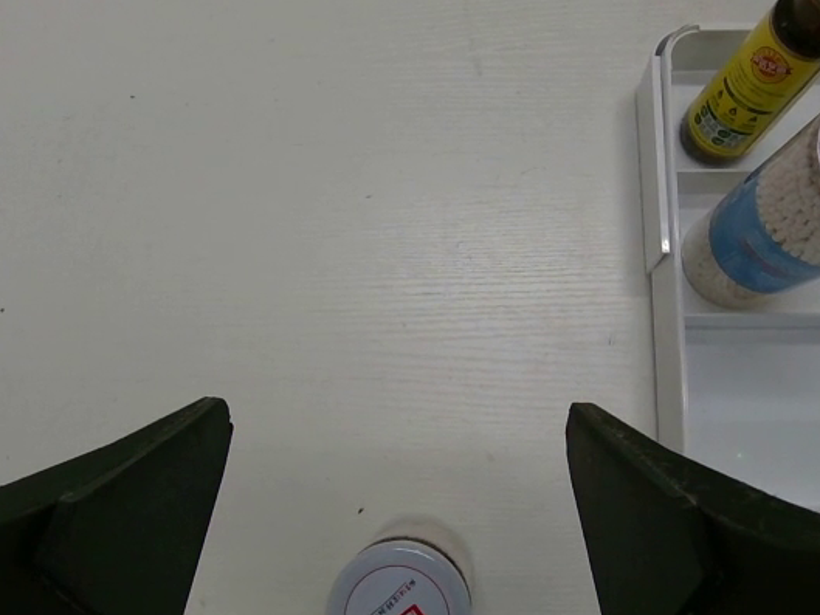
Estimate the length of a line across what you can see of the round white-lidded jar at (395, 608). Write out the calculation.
Actual size ≈ 5.9 cm
Edges: (327, 608), (470, 608)
Size in pixels = 470 − 327 = 143 px
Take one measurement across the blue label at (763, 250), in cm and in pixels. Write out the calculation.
Actual size ≈ 5.2 cm
Edges: (726, 199), (791, 287)
Size in pixels = √((791 − 726)² + (287 − 199)²) = 109 px
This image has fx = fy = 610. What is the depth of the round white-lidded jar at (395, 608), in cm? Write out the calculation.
Depth = focal length × actual size / size in pixels = 610 × 5.9 / 143 = 25.2 cm
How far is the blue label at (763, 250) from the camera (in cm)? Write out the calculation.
Depth = focal length × actual size / size in pixels = 610 × 5.2 / 109 = 29.1 cm
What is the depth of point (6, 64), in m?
0.42
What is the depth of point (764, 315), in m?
0.34
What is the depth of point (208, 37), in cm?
41.4
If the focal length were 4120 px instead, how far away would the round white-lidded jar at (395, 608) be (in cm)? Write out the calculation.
Depth = focal length × actual size / size in pixels = 4120 × 5.9 / 143 = 170.0 cm
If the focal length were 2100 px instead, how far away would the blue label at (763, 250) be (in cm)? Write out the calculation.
Depth = focal length × actual size / size in pixels = 2100 × 5.2 / 109 = 100.2 cm
